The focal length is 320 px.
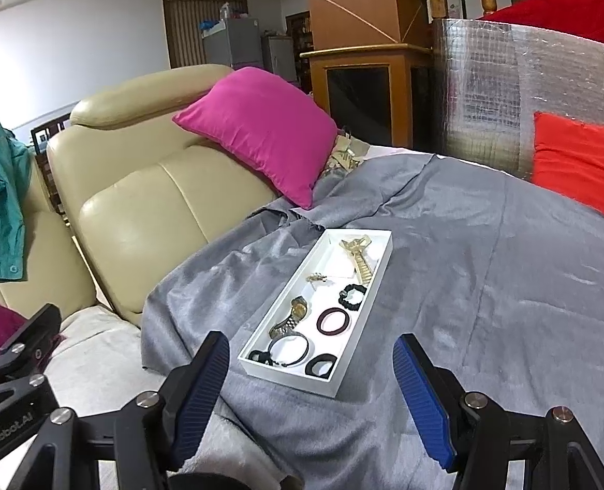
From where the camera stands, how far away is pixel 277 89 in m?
0.80

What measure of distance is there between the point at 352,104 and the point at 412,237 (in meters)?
0.73

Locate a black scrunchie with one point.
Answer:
(351, 294)

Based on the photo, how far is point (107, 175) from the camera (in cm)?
65.4

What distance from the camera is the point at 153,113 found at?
2.388 feet

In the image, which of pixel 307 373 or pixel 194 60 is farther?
pixel 194 60

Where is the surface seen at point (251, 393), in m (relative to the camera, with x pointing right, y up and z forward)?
(-0.072, -0.208, 0.409)

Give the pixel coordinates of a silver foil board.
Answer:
(536, 95)

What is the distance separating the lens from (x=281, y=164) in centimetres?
73.0

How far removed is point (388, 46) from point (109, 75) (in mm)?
3806

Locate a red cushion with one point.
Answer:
[583,163]

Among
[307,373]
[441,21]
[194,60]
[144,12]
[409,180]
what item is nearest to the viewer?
[307,373]

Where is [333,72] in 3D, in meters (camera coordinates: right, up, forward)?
(0.119, 0.673, 1.101)

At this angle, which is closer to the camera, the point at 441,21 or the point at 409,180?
the point at 409,180

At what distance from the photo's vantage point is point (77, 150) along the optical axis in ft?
2.04

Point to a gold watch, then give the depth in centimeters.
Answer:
(290,320), 49.1 centimeters

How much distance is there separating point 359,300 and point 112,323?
505 millimetres

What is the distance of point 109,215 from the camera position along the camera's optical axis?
1.971ft

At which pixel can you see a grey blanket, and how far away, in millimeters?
(510, 281), 492 millimeters

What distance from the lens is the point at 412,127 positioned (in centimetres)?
106.7

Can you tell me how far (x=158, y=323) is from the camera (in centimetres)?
52.1

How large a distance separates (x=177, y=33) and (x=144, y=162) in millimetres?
4264

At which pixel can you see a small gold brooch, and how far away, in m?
[317,277], 0.567 m
